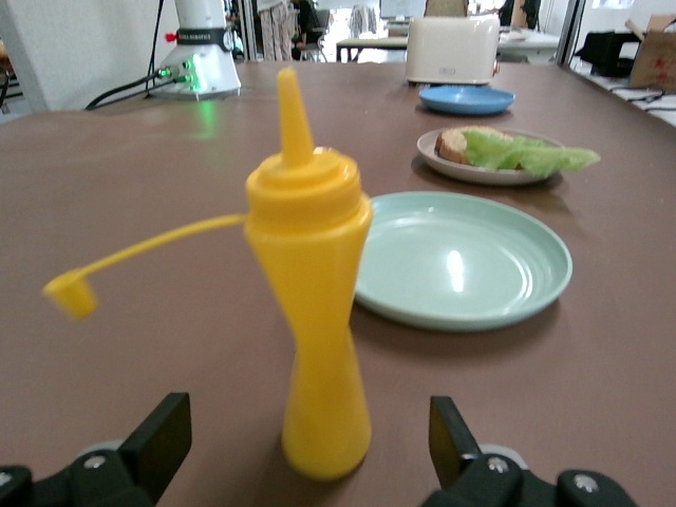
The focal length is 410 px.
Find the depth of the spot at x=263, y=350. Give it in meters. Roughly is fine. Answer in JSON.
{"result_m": 0.27}

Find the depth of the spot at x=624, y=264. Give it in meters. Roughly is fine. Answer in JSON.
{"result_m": 0.35}

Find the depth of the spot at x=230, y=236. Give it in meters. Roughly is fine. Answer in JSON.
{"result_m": 0.40}

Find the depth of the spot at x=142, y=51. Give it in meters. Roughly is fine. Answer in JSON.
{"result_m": 1.28}

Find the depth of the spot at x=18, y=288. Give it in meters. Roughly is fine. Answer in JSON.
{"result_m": 0.33}

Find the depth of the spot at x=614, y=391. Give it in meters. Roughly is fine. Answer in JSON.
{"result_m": 0.24}

